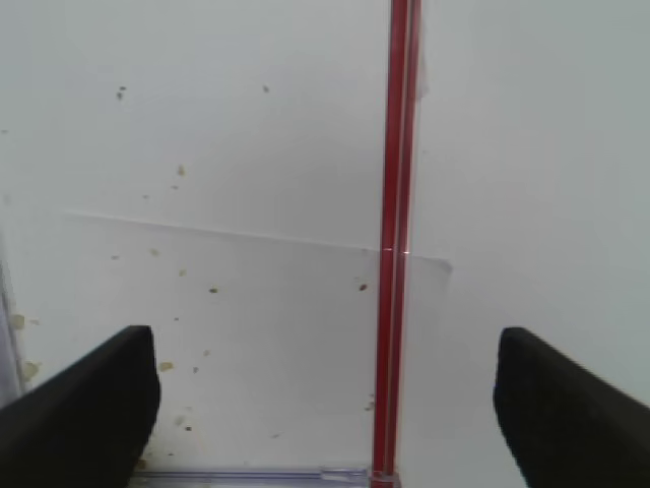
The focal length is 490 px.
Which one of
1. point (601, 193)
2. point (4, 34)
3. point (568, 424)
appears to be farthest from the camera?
point (601, 193)

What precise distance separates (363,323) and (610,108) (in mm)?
128

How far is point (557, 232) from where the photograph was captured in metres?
0.20

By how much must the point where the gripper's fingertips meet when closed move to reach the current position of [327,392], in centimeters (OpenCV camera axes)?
(0.0, 4.1, 10.3)

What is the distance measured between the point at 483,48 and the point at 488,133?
3.1cm

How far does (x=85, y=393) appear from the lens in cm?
8.8

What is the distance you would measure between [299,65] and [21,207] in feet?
0.40

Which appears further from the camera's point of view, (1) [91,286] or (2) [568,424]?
(1) [91,286]

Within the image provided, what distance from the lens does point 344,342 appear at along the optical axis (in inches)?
8.48

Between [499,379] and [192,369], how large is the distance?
0.471ft

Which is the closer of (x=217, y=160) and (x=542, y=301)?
(x=217, y=160)

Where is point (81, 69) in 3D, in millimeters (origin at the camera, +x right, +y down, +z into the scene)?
(-89, -58, 181)

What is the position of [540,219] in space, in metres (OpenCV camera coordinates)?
(0.086, -0.004, 0.201)

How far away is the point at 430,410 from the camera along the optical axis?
0.23 meters

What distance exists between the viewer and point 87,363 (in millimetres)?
96

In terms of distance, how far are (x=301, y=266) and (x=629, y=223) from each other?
0.13m

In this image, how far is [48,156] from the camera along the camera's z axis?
0.19 m

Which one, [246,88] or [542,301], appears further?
[542,301]

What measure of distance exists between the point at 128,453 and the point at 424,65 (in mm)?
154

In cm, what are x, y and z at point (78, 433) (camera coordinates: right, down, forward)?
(-4.3, 3.5, 8.5)

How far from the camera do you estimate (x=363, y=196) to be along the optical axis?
0.646 ft

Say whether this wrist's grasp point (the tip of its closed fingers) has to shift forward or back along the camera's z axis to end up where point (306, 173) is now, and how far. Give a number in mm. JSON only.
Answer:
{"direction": "forward", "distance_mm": 75}

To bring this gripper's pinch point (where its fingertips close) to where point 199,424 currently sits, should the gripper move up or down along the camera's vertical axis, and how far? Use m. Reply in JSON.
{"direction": "down", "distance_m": 0.056}

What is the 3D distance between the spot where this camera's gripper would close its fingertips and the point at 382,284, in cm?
9.2

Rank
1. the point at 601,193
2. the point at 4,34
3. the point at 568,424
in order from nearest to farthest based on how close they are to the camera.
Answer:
1. the point at 568,424
2. the point at 4,34
3. the point at 601,193

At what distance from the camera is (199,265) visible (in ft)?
0.67

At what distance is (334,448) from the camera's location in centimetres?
23.1
